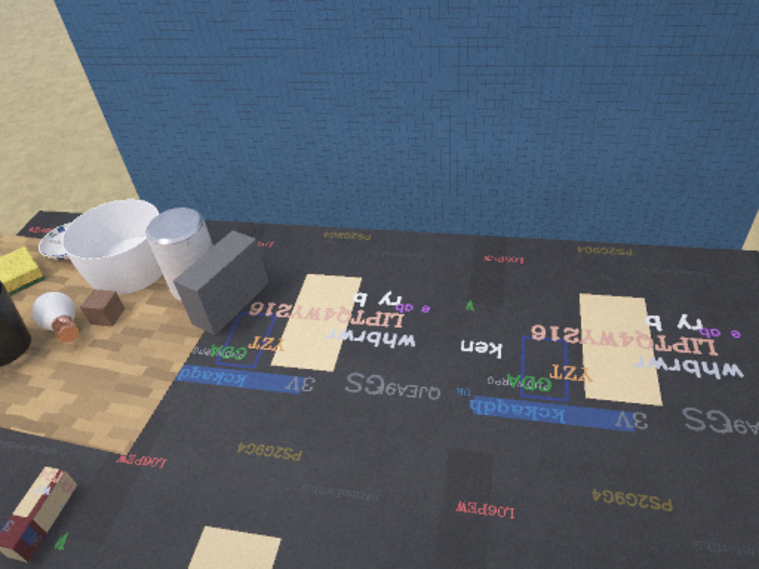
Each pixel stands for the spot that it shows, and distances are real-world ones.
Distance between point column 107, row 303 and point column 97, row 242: 16 centimeters
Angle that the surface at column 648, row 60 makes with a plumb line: 0 degrees
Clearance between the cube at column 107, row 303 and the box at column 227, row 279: 11 centimeters
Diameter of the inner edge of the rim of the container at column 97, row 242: 13 centimeters
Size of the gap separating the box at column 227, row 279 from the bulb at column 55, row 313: 14 centimeters
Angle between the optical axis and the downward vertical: 47 degrees
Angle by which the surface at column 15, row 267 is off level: 2 degrees
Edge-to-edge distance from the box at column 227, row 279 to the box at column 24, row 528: 23 centimeters
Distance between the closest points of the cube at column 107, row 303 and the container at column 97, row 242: 2 centimeters
